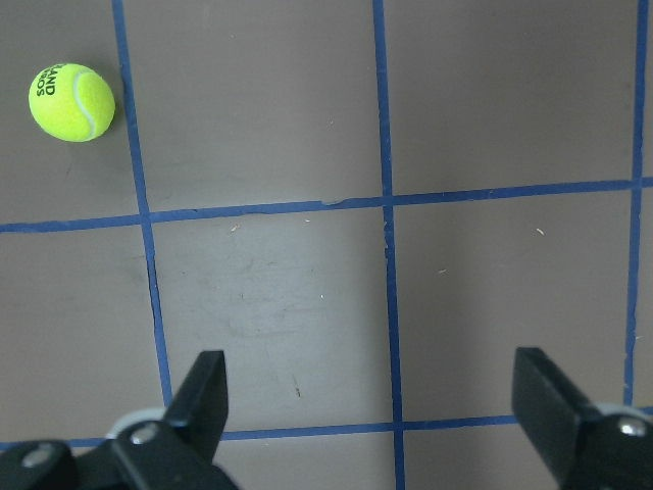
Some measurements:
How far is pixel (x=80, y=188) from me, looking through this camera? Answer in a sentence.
Pixel (x=80, y=188) lies at roughly 18.2 inches from the camera.
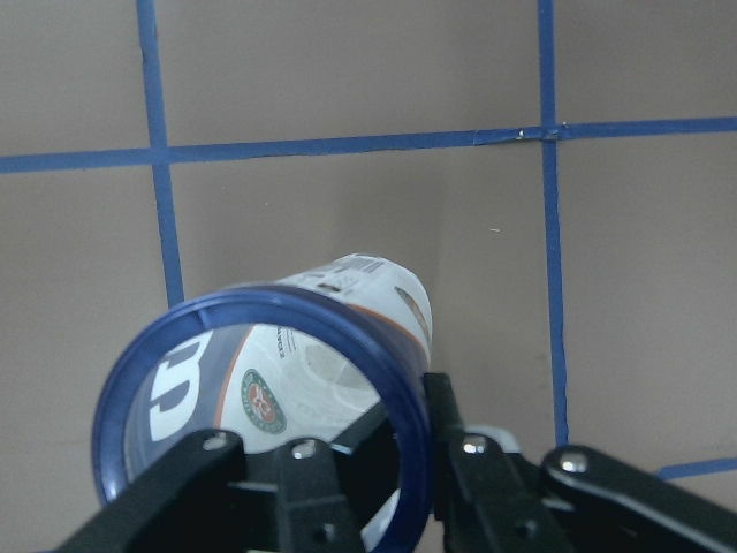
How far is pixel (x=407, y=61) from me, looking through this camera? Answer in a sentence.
Pixel (x=407, y=61) lies at roughly 13.2 inches from the camera.
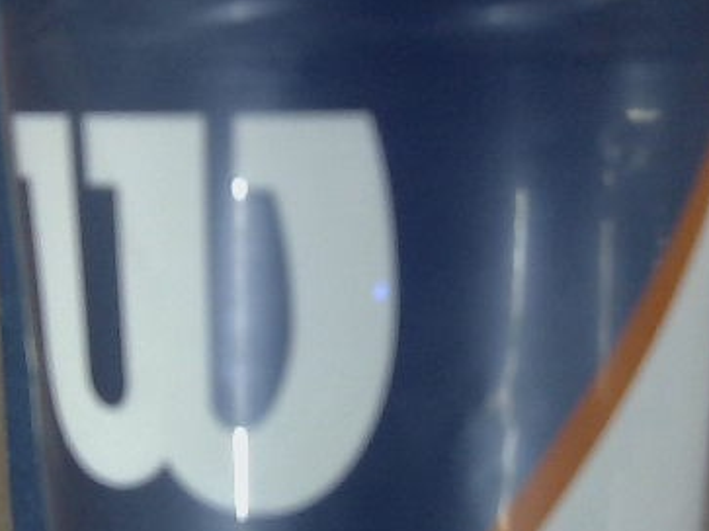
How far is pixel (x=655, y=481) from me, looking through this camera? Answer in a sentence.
Pixel (x=655, y=481) lies at roughly 3.8 inches from the camera.
